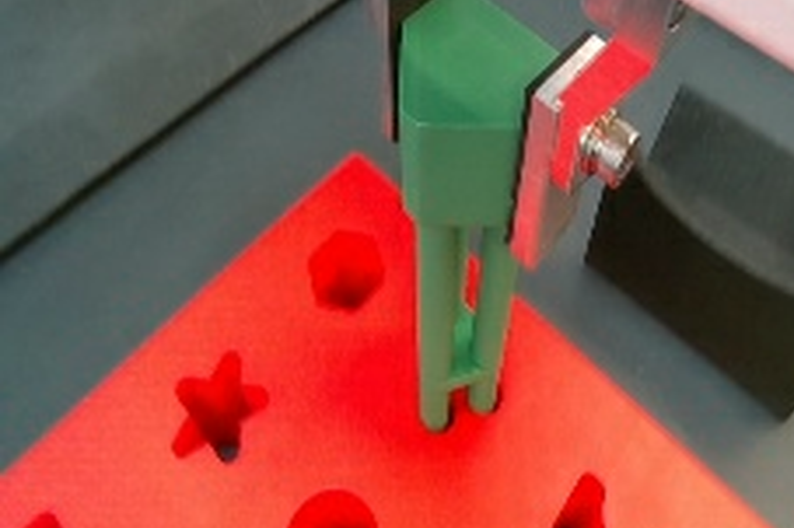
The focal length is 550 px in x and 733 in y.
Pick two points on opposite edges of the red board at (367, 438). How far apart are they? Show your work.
Real size ≈ 24.1 cm
Edge pixels: (47, 438), (669, 438)
Apparent size = 669 - 47 = 622 px
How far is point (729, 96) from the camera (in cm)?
38.4
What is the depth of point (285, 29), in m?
0.411
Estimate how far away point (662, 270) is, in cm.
27.8
